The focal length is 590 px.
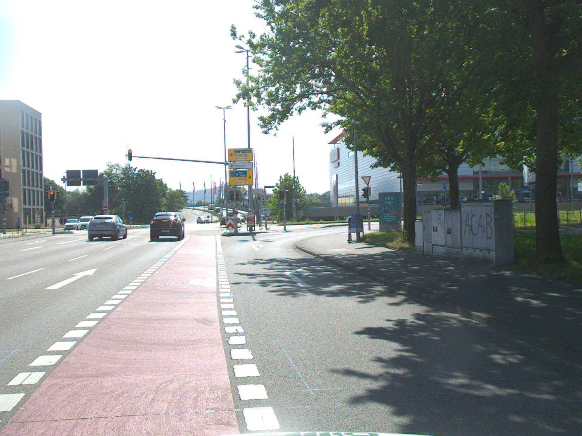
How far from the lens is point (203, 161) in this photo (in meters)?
46.7

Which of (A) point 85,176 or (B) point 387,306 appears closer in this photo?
(B) point 387,306

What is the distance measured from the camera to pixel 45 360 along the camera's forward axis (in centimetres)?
619

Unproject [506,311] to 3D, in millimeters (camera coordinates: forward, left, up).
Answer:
(8637, -3191, -1315)

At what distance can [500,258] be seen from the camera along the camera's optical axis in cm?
1456

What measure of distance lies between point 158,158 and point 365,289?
120ft

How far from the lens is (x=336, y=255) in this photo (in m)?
21.0

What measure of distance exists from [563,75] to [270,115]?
13.5 meters

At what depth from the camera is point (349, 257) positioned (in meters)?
20.3

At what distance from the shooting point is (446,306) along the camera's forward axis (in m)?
9.86

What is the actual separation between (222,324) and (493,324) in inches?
149

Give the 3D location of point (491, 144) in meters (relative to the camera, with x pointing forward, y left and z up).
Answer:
(33.63, -11.54, 4.04)

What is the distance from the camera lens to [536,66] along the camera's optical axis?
42.4 ft

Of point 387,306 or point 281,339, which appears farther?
point 387,306

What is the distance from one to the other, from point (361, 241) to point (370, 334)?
21.5 metres

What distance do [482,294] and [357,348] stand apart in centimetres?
451

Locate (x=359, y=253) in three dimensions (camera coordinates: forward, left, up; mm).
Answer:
(21308, -2490, -1242)

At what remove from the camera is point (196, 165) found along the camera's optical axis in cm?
4634

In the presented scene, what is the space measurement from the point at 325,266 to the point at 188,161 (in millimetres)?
30565

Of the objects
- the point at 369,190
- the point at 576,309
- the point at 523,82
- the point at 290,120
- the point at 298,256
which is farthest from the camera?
the point at 369,190

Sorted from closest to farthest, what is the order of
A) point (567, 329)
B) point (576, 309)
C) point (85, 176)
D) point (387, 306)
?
point (567, 329) < point (576, 309) < point (387, 306) < point (85, 176)

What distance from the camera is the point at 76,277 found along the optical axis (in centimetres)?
1466
